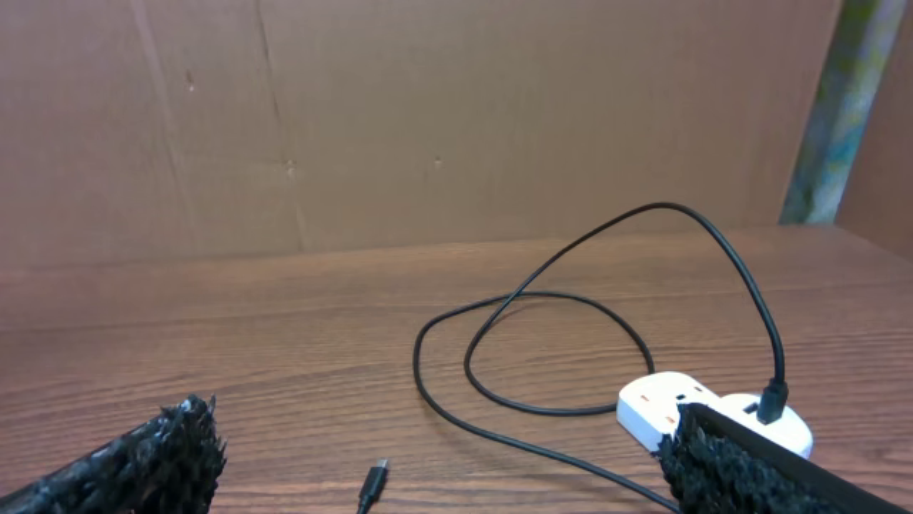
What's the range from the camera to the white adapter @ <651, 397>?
32.5 cm.
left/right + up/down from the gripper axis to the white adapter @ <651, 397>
Right: 13.9 cm; down: 15.5 cm.
